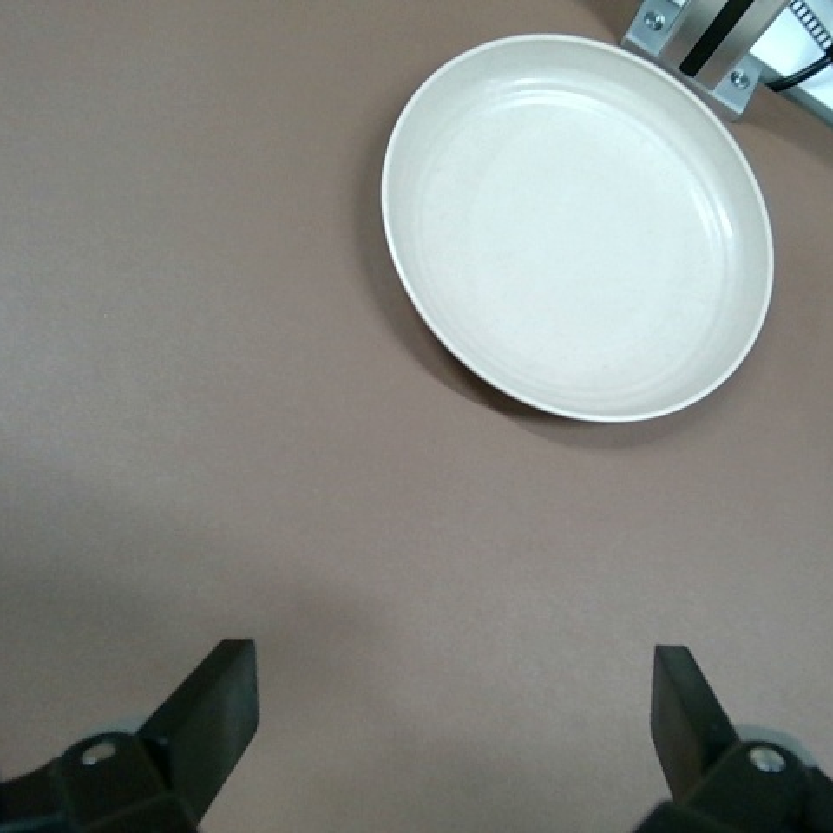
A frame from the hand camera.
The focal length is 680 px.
Q1. Which way and how far, horizontally and vertically, to line the fingers up with the spot located at x=693, y=39?
A1. 11.6 cm right and 25.2 cm up

Q2. To center the gripper on the cream-white plate located at x=578, y=226, go left or right?
A2. right

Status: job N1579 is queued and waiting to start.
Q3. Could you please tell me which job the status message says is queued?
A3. Job N1579

Q4. In the approach direction, what's the distance between the fingertips and the spot located at x=693, y=39?
A4. ~22.0 cm

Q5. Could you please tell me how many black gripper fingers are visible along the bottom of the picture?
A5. There are two black gripper fingers.

Q6. what is distance of the cream-white plate located at x=578, y=226 to the camera
A6. ~33.9 cm

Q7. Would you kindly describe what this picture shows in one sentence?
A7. A round, cream-white dish rests on a plain brownish surface, with black gripper fingers at the bottom and part of a metal frame at the top right.

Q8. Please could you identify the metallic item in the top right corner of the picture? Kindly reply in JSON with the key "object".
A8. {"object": "silver metal frame piece with screws"}

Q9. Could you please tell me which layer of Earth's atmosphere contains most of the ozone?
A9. The stratosphere

